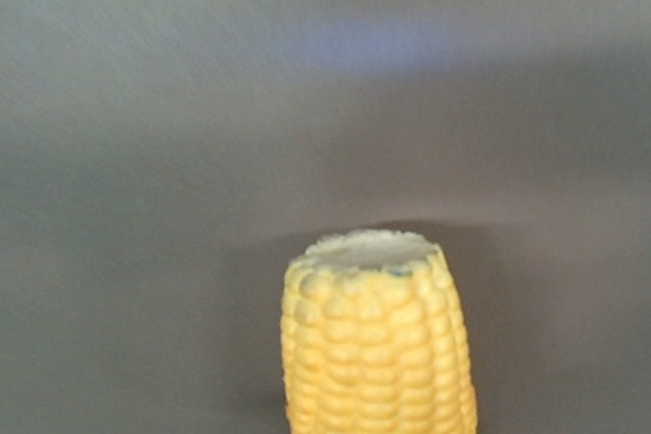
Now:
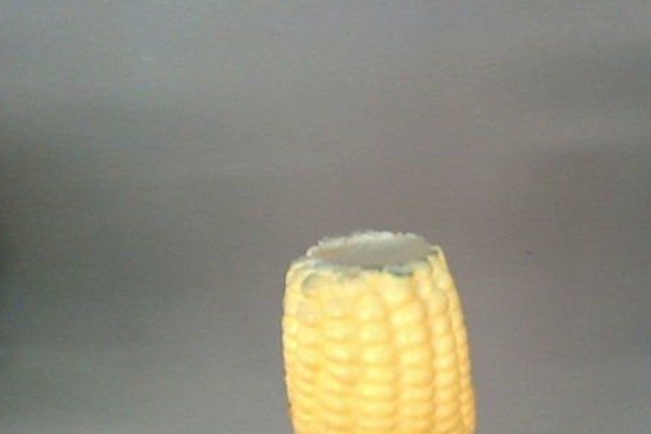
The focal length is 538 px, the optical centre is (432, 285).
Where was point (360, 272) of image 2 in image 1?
moved
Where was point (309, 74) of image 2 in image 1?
out of view
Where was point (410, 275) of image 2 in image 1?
moved
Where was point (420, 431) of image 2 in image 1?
moved
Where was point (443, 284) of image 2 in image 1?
moved
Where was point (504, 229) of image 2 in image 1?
hidden
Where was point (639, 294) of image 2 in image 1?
out of view
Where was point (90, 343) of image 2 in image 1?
out of view
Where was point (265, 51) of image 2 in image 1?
out of view
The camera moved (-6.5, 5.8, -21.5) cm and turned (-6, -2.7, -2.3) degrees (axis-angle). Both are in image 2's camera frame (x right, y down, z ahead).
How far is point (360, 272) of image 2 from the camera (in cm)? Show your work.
In image 1: it moved, so can't triangulate
Estimated depth ≈ 10.2 cm
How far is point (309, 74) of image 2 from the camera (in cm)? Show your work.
In image 1: out of view, so can't triangulate
Estimated depth ≈ 33.7 cm
